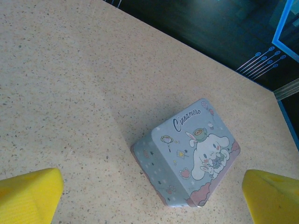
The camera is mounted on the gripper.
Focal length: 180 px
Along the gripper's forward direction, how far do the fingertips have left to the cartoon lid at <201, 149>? 17.0 cm
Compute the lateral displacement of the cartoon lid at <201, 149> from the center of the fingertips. right: 8.0 cm
